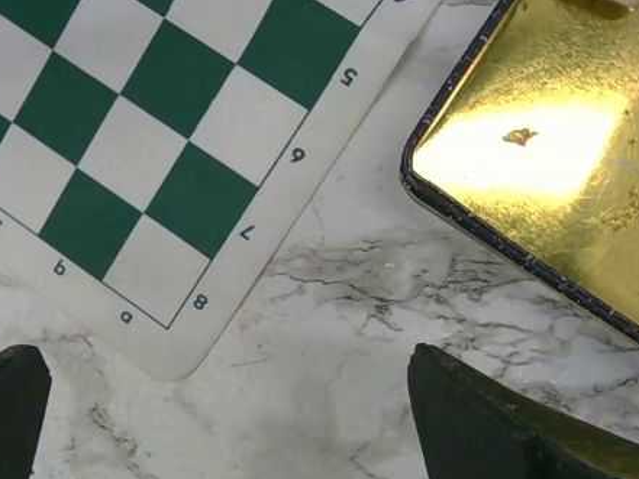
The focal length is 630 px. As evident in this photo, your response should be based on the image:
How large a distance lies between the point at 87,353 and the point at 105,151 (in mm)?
92

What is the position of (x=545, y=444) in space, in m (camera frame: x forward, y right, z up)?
(0.087, 0.030, -0.028)

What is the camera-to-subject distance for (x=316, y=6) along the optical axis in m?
0.259

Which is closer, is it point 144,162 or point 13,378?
point 13,378

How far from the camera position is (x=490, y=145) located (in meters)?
0.253

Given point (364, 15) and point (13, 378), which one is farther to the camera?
point (364, 15)

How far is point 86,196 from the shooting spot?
271mm

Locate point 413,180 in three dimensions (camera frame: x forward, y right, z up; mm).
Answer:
(210, 30, 19)

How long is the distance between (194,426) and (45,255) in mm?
103

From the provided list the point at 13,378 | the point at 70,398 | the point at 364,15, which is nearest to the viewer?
the point at 13,378

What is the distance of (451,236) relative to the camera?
260 millimetres

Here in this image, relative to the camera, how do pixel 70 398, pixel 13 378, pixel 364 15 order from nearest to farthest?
1. pixel 13 378
2. pixel 364 15
3. pixel 70 398

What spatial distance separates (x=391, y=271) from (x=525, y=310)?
0.054 m

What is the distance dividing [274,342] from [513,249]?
10.8cm

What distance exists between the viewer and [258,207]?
10.42 inches

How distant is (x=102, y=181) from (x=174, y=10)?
0.258 feet

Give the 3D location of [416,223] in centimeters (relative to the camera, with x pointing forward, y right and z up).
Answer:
(26.1, 3.8, 0.6)

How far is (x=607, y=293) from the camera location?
25.2 cm

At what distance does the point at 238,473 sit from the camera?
272 mm

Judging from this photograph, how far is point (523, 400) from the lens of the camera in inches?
4.19

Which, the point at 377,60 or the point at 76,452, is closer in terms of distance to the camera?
the point at 377,60

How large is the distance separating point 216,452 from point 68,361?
0.080m

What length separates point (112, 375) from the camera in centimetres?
27.5
